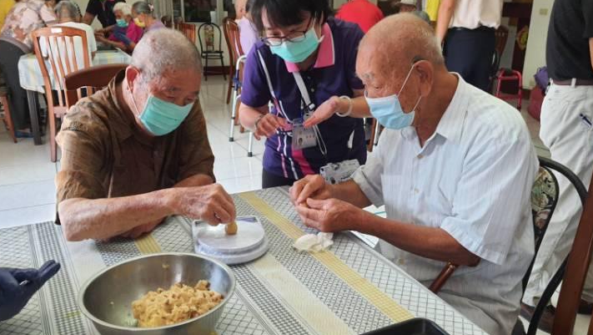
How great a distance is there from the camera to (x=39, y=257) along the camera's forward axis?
3.99 ft

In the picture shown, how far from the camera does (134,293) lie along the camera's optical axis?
1.05m

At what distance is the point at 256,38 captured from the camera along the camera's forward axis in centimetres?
195

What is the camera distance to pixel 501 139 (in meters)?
1.24

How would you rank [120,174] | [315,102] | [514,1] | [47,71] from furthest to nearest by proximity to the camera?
1. [514,1]
2. [47,71]
3. [315,102]
4. [120,174]

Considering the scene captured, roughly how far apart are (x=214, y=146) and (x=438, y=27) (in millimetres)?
2378

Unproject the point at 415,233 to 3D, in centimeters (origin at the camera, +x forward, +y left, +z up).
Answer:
(130, -31, -17)

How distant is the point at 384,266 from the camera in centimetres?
118

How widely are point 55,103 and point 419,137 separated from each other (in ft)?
14.4

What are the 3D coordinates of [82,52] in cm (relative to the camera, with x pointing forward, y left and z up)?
(425, 181, 97)

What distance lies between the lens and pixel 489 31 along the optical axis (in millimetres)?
3408

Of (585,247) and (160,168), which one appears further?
(160,168)

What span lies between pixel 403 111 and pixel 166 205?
2.21ft

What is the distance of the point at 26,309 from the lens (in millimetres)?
1012

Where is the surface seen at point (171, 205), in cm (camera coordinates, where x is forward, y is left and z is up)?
(125, 31, -9)

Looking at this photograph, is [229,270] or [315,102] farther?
[315,102]

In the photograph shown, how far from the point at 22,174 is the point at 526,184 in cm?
388

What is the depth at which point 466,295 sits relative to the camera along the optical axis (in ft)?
4.37

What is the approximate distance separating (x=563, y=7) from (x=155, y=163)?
1721mm

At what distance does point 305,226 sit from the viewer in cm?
140

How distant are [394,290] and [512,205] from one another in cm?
38

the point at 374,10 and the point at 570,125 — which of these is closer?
the point at 570,125

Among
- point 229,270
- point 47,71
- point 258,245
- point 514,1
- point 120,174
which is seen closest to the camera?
point 229,270
